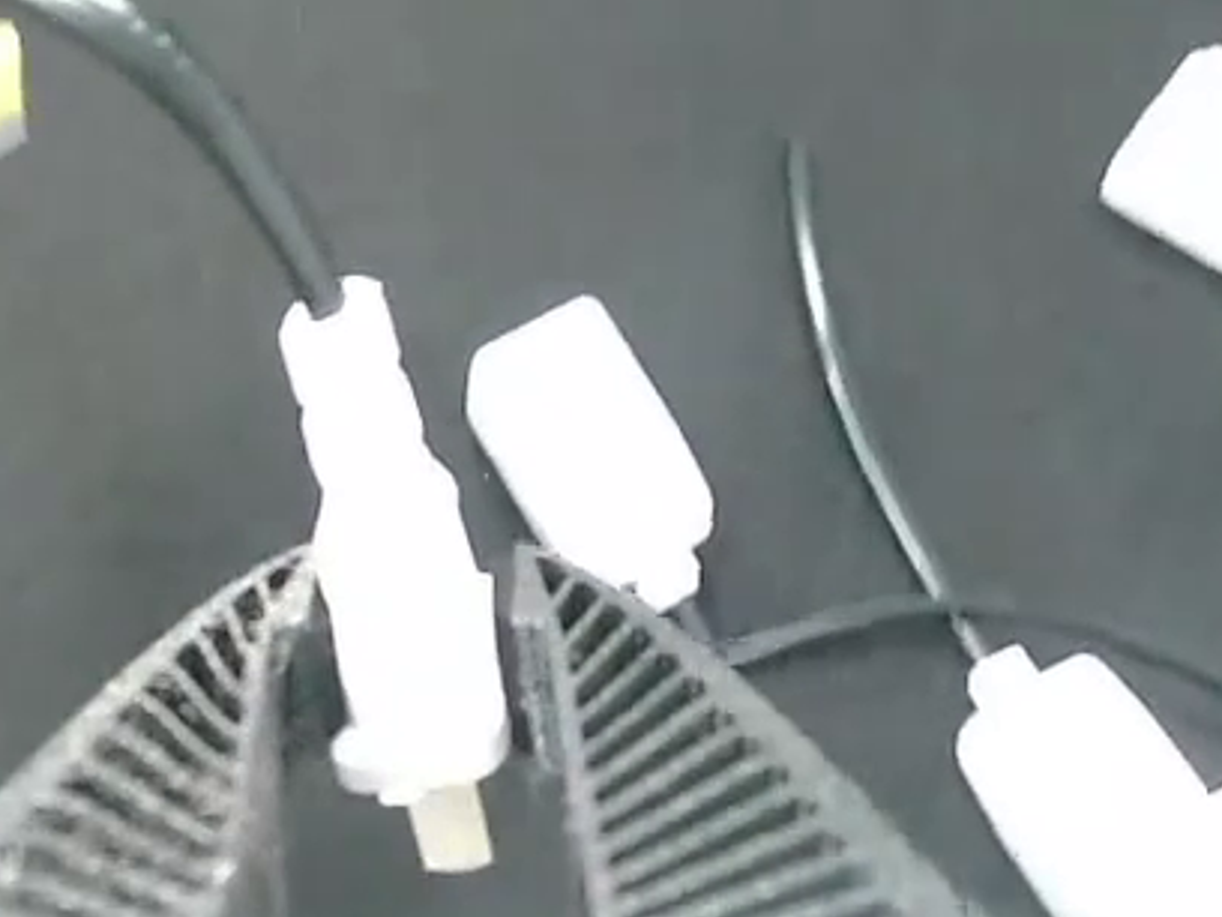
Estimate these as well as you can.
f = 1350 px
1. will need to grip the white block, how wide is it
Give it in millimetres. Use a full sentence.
Side to side, the width of the white block is about 33mm.
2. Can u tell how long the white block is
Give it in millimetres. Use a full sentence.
At its longest, the white block measures roughly 60mm.
